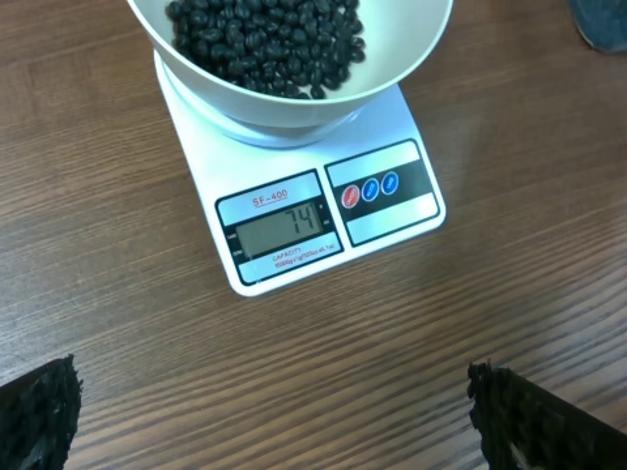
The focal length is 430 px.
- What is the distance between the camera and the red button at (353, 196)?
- I'd say 27.3 cm.
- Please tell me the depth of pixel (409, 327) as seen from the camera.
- Around 28.6 cm.
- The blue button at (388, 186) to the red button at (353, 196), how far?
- roughly 2.5 cm
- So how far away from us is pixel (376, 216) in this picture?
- 27.6 cm.
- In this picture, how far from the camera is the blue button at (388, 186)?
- 28.0 cm.
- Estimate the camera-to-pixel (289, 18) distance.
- It's about 25.1 cm away.
